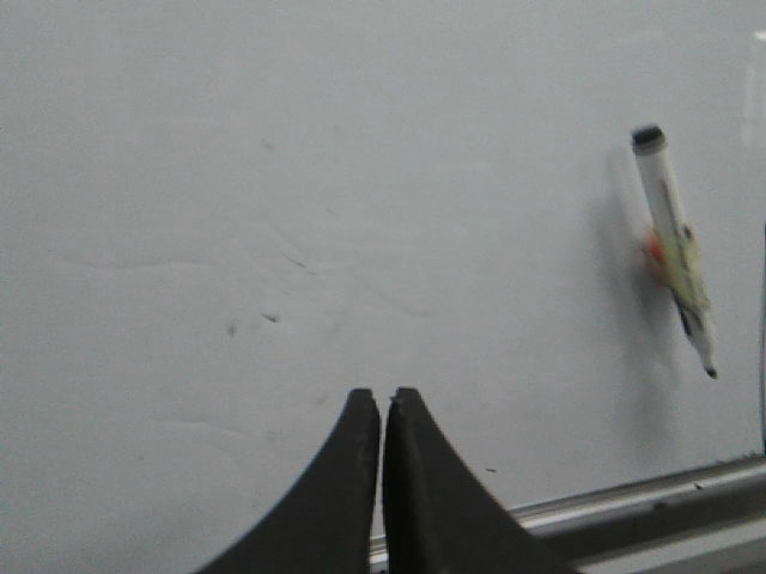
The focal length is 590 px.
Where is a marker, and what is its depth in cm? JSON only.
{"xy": [674, 250], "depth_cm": 29.2}
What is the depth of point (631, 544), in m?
0.361
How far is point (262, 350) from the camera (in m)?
0.260
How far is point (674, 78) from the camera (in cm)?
29.7
